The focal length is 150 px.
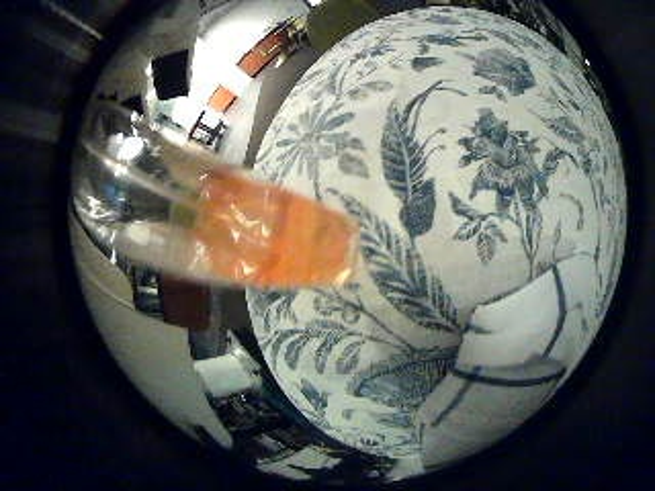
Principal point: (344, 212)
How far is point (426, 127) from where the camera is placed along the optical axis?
10.1 centimetres

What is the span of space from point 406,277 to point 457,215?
0.160ft

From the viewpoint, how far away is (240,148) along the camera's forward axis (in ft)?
6.812

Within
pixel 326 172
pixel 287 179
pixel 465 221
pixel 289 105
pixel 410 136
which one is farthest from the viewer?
pixel 289 105

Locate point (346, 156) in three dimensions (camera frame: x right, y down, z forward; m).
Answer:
(-0.001, -0.041, 0.126)

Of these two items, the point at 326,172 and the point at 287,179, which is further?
the point at 287,179

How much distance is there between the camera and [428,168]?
9.5cm

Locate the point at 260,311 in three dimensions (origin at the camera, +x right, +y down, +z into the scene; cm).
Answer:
(-9.2, 11.3, 12.8)

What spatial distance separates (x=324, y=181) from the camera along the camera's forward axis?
0.428ft

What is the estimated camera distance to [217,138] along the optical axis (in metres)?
2.838

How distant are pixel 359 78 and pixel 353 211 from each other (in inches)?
6.04

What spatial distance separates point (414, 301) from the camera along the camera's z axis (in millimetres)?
80

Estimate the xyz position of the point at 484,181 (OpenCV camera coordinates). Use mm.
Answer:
(87, -15, 77)

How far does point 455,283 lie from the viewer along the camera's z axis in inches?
2.84

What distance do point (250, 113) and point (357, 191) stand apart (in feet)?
11.070

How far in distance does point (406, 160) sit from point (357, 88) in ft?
0.348

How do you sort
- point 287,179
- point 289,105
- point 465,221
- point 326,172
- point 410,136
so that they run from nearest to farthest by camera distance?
1. point 465,221
2. point 410,136
3. point 326,172
4. point 287,179
5. point 289,105

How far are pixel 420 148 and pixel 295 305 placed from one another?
160 millimetres

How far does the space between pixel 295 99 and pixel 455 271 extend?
0.870 feet

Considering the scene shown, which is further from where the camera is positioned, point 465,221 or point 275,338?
point 275,338

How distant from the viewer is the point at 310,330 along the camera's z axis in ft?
0.334

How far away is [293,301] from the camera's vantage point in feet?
0.378
